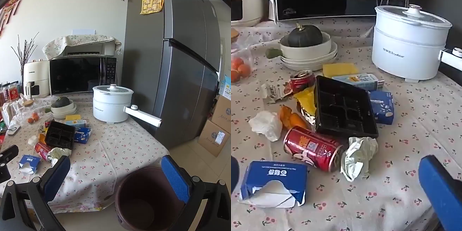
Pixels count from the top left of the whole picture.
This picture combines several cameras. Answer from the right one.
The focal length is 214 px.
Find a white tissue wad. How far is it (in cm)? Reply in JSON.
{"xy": [267, 124], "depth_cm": 36.8}
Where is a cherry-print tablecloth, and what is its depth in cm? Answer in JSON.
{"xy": [424, 122], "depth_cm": 42.0}
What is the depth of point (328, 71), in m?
0.537
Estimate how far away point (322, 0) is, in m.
0.614
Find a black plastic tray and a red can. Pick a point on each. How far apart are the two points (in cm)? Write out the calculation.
Black plastic tray: at (344, 107), depth ≈ 38.4 cm
Red can: at (312, 147), depth ≈ 31.3 cm
Difference across the image ≈ 7.9 cm
Depth difference = 38.4 - 31.3 = 7.1 cm
Total distance = √(difference across the image² + depth difference²) = √(7.9² + 7.1²) = 10.6 cm
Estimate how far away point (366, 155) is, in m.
0.305
